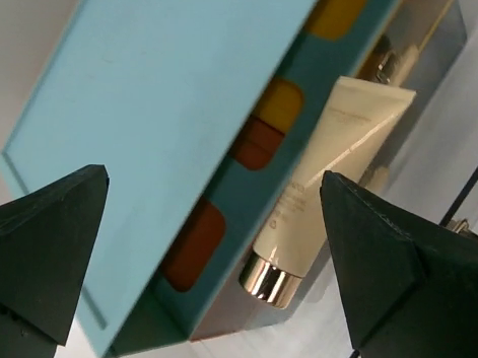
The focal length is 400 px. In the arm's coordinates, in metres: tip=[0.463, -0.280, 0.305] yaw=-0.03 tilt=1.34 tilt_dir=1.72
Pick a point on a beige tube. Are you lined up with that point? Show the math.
Beige tube: at (363, 111)
Spot straight below the gripper: (315, 219)
Gap right in the image ≈ 0.031 m
Gap up in the image ≈ 0.062 m
Image right, in the arm's axes = (cos(yaw), sin(yaw)) = (cos(-0.03), sin(-0.03)) = (1.000, -0.030)
Image up, in the arm's axes = (-sin(yaw), cos(yaw)) = (0.030, 1.000)
Move = gap right * image right + gap up * image up = 0.031 * (1.000, -0.030) + 0.062 * (0.030, 1.000) = (0.033, 0.061) m
New position = tip + move = (0.463, -0.280) + (0.033, 0.061) = (0.496, -0.219) m
Length of the move = sqrt(0.033^2 + 0.061^2) = 0.069 m
Lined up (within 0.02 m)? 0.069 >= 0.02, so no
